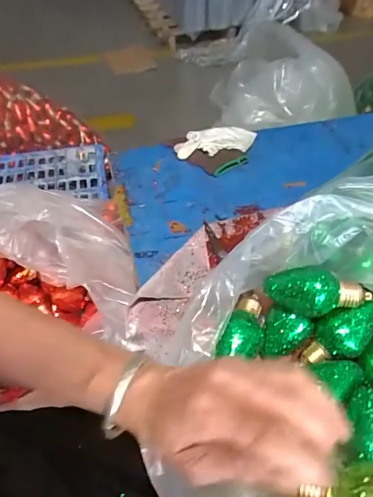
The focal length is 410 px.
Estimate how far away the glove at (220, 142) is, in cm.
73.6
